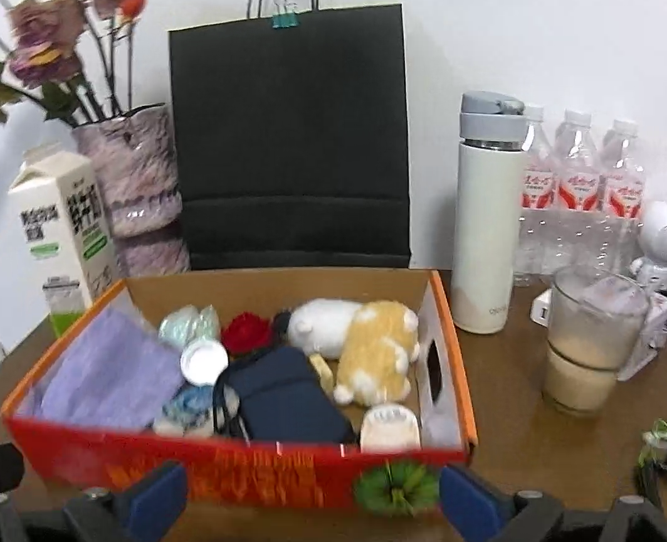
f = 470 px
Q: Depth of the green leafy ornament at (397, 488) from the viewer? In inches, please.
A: 10 inches
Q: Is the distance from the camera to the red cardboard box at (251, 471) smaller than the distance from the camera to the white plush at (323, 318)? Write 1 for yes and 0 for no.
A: 1
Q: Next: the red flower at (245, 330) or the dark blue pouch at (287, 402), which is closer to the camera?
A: the dark blue pouch
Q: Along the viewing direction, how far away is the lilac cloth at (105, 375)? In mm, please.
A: 338 millimetres
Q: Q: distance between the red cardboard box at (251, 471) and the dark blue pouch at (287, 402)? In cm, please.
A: 8 centimetres
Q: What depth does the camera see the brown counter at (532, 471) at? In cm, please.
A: 29 centimetres
